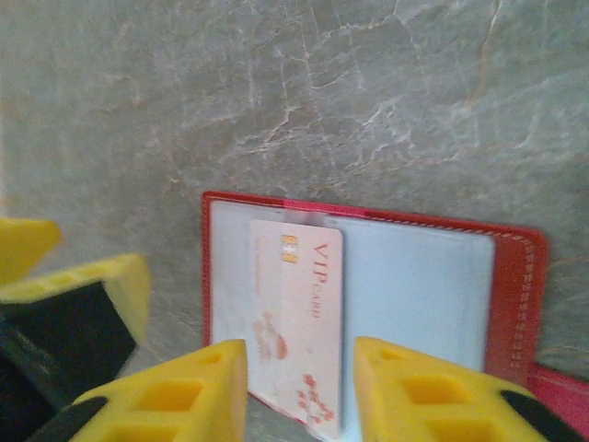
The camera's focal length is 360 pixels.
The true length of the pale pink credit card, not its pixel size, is 9.1 cm.
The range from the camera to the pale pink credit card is 16.4 cm.
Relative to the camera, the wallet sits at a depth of 11.7 cm.
